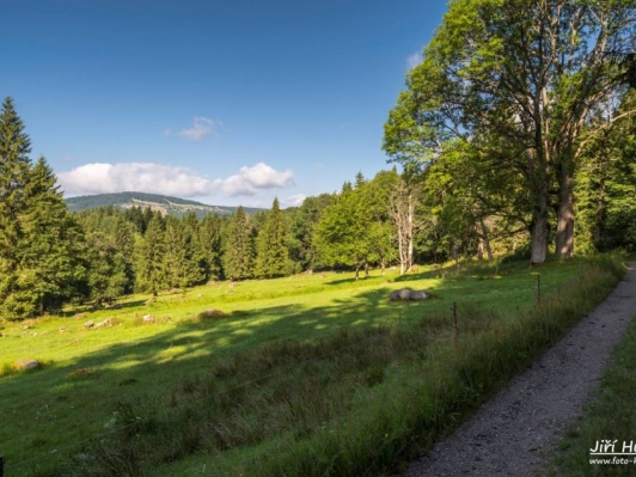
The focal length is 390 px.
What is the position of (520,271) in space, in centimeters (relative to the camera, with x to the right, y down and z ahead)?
(1583, 261, 2987)

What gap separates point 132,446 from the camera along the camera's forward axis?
9107 mm

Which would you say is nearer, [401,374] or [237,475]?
[237,475]

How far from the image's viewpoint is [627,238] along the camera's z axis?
152 ft

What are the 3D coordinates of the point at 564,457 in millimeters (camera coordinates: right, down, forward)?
(3414, 3022, 5276)

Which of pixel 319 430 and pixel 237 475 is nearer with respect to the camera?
pixel 237 475

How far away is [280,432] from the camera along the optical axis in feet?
25.7

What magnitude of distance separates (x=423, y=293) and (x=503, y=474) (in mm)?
19932

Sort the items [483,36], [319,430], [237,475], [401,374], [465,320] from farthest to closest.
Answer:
1. [483,36]
2. [465,320]
3. [401,374]
4. [319,430]
5. [237,475]

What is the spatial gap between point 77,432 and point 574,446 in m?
12.2

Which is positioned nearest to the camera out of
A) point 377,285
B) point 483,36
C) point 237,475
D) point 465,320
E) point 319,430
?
point 237,475

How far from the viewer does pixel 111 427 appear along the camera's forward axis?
10.9 m

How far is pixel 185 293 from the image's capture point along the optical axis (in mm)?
79059

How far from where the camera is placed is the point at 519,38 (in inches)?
1079

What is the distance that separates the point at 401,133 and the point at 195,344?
75.7ft

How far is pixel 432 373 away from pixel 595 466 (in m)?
3.19

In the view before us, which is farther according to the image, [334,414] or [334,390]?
[334,390]

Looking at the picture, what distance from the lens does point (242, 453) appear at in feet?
23.5

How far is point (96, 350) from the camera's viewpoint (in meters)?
22.0

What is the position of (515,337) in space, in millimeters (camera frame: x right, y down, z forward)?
(5023, 2515, 9710)

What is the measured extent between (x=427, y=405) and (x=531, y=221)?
103ft

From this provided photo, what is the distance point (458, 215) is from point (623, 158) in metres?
13.7

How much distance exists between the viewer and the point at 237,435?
27.4ft
